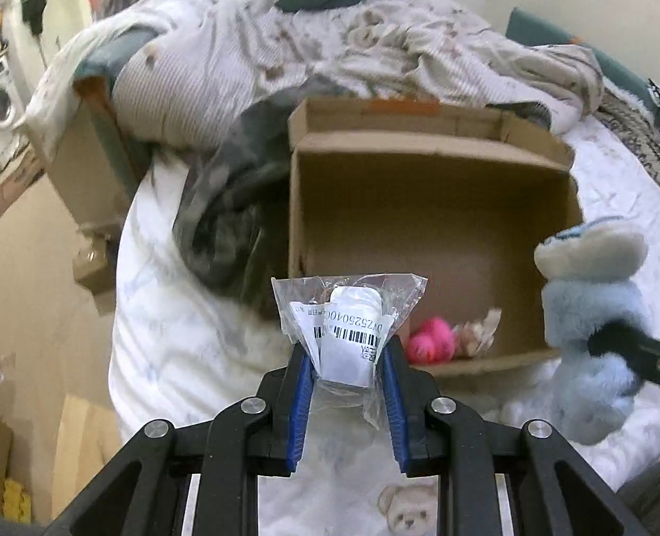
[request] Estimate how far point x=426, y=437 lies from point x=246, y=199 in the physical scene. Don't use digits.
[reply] Thirty-three centimetres.
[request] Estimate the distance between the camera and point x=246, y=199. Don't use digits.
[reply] Thirty-six centimetres.
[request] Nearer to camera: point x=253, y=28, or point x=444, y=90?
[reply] Point x=444, y=90.
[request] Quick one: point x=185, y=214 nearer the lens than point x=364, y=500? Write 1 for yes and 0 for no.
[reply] 0
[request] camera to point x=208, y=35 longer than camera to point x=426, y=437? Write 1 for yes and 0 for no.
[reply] 1
